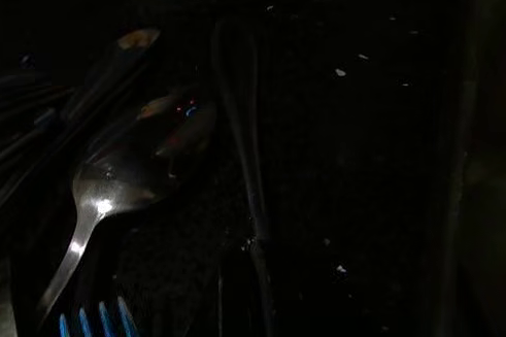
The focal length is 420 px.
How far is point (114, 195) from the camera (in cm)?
11.8
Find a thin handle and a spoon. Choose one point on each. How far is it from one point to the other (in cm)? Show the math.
Thin handle: pixel (89, 216), depth ≈ 11.7 cm
Spoon: pixel (141, 157), depth ≈ 12.4 cm
Difference across the image ≈ 2.2 cm
Depth difference = 12.4 − 11.7 = 0.7 cm
Total distance = √(difference across the image² + depth difference²) = √(2.2² + 0.7²) = 2.3 cm
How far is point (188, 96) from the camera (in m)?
0.139
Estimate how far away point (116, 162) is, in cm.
12.5
